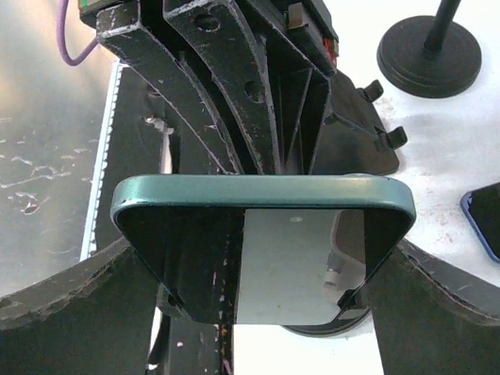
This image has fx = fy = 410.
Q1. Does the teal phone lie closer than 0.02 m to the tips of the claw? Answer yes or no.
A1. No.

